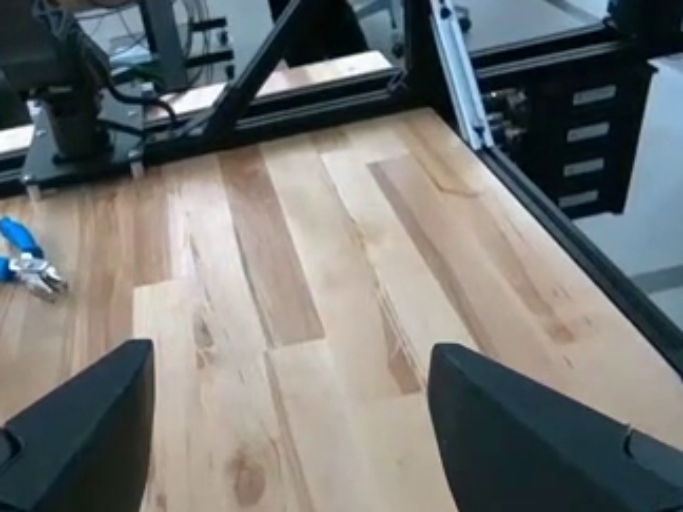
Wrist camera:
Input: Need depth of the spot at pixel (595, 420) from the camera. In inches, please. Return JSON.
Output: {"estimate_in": 3.2}
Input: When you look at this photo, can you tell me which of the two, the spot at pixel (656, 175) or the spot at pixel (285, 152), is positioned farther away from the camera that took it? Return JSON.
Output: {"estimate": "spot at pixel (656, 175)"}
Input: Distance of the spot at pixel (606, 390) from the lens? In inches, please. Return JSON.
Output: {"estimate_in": 16.4}
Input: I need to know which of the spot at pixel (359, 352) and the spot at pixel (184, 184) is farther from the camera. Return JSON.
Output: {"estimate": "spot at pixel (184, 184)"}
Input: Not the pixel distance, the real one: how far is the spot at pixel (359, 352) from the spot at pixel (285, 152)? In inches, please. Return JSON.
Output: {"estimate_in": 12.0}
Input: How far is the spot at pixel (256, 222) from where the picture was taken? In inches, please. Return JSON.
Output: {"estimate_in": 23.5}
